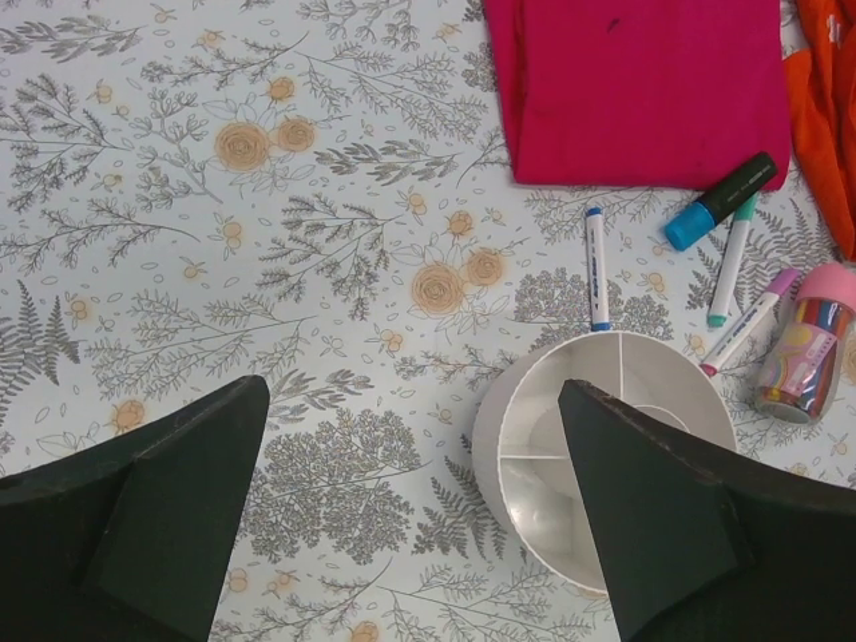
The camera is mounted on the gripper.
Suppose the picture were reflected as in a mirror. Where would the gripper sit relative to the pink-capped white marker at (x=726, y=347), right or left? right
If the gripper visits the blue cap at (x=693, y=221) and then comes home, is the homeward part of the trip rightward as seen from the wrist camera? no
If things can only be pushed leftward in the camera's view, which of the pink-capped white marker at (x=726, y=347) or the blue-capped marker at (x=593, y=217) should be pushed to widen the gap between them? the blue-capped marker
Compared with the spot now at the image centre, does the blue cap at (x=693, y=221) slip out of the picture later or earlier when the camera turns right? later
